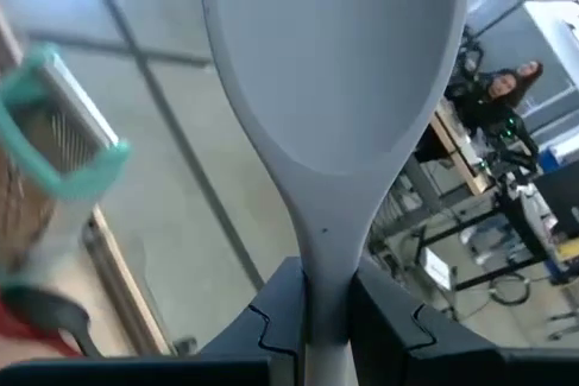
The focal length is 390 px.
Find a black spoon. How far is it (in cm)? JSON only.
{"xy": [38, 307], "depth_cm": 39.7}
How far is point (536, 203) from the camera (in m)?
2.90
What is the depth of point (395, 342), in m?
0.07
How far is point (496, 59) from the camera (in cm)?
346.0
